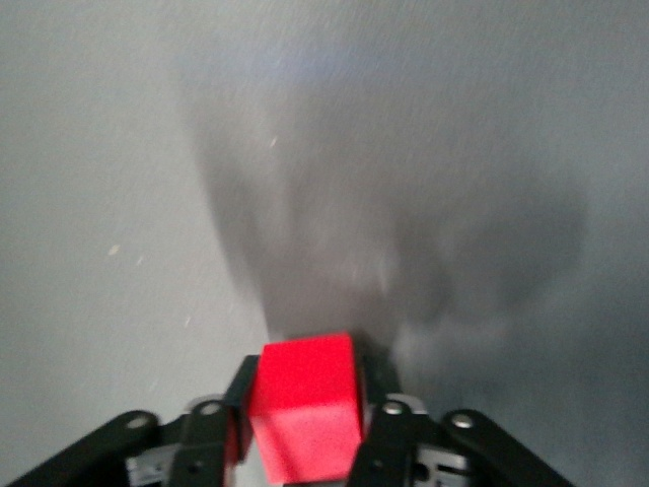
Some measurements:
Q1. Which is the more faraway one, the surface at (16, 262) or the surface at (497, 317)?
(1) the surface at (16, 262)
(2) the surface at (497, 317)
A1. (1)

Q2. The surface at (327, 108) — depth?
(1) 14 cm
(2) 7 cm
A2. (1)

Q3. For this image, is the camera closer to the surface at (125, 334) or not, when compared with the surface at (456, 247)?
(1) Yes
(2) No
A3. (2)

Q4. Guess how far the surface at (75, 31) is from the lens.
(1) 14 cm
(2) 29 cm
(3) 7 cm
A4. (1)

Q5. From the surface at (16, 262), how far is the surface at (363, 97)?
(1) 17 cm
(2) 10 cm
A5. (1)

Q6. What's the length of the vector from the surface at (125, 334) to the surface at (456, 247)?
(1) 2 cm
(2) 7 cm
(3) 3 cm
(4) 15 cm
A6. (4)

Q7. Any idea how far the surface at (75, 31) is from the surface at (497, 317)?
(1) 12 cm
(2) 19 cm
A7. (2)

